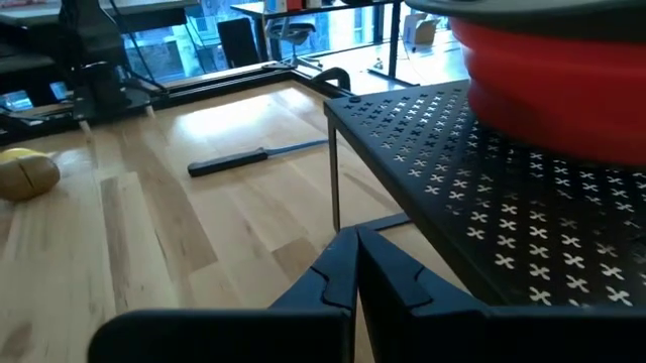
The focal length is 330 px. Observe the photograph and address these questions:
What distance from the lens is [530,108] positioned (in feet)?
0.544

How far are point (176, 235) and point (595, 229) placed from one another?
33.9 centimetres

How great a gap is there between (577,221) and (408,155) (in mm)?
83

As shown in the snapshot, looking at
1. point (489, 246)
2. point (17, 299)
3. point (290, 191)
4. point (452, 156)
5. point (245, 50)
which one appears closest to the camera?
point (489, 246)

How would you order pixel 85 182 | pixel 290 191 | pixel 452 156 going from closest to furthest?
1. pixel 452 156
2. pixel 290 191
3. pixel 85 182

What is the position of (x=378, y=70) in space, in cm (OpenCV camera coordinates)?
(53.7, -123.6, 361.8)

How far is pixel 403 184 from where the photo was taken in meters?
0.162

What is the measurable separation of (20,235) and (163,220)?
5.82 inches

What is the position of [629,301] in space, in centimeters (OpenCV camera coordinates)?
(9.8, 3.9, 10.5)

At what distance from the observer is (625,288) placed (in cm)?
10.9

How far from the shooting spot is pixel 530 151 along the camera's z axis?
0.183 meters

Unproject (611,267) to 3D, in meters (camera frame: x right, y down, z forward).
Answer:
(0.101, 0.031, 0.116)

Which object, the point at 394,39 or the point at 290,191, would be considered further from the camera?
the point at 394,39

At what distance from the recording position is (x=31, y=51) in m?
0.780

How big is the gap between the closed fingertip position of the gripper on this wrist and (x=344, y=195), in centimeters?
27.6

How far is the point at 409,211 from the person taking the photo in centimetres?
15.7

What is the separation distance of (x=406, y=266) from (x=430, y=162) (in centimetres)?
11.4

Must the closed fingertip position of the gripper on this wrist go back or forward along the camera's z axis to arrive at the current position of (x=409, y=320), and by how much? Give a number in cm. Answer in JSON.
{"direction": "back", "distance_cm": 5.2}

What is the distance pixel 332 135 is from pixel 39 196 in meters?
0.398

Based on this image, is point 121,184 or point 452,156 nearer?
point 452,156

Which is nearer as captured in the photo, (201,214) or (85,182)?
(201,214)

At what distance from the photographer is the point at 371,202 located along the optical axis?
0.373m

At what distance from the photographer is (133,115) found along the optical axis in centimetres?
62.1

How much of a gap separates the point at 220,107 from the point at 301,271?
1.483 feet

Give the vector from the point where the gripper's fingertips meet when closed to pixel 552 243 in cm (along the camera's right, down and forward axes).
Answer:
(7.7, 0.6, 1.8)

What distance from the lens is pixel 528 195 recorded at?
152mm

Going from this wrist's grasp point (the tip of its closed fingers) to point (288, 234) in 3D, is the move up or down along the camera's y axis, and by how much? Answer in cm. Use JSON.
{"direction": "down", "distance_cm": 3.5}
